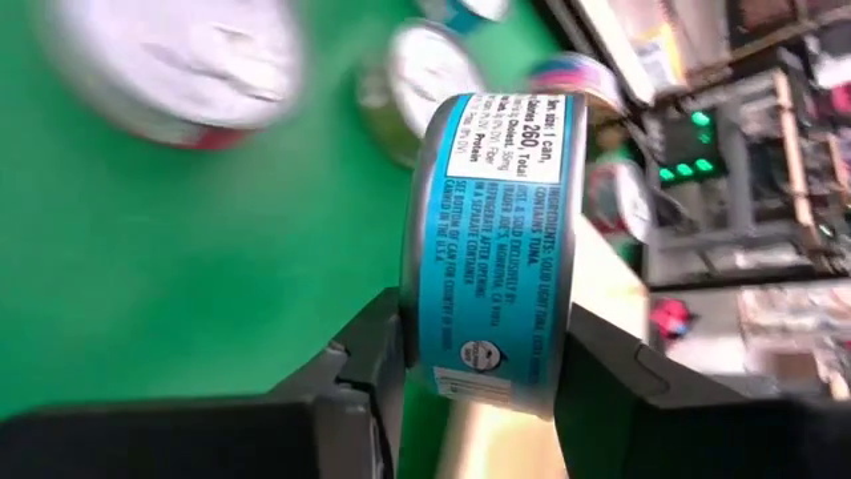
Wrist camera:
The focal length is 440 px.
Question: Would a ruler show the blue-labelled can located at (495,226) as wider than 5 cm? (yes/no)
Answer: no

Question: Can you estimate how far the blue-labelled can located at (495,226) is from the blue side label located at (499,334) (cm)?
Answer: 2.2 cm

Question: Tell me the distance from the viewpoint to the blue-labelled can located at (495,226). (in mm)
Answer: 84 mm

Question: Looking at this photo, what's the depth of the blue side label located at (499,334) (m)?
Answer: 0.087 m

